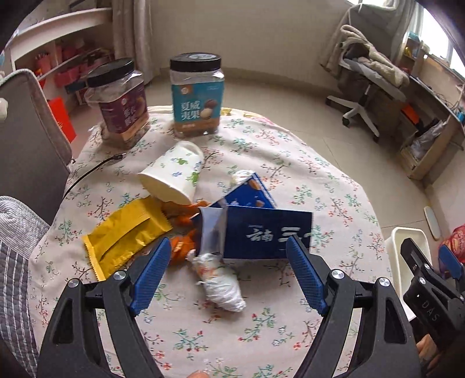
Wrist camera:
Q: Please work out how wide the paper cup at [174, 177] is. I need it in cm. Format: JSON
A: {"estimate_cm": 9.3}
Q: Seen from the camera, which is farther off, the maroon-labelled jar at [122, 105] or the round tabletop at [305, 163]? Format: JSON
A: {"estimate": "round tabletop"}
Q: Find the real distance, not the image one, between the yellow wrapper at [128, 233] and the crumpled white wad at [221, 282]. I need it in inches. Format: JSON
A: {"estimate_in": 5.2}
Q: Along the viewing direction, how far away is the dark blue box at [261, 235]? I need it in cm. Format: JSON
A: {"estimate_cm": 18.3}
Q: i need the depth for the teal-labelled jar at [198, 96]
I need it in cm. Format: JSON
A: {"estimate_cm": 27.8}
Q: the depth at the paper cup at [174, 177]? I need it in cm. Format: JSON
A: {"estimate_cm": 22.4}
